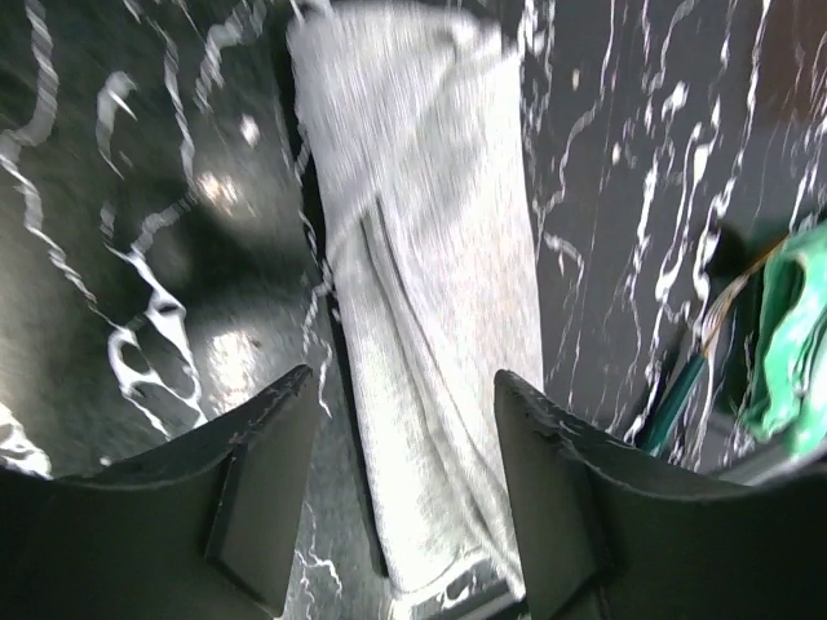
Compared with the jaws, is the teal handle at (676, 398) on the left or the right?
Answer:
Right!
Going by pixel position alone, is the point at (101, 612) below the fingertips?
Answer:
Yes.
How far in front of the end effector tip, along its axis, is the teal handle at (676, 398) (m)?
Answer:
0.101 m ahead.
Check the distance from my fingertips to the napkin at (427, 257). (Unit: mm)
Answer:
The fingertips are 56 mm from the napkin at (427, 257).
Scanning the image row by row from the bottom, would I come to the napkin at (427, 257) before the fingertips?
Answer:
No.
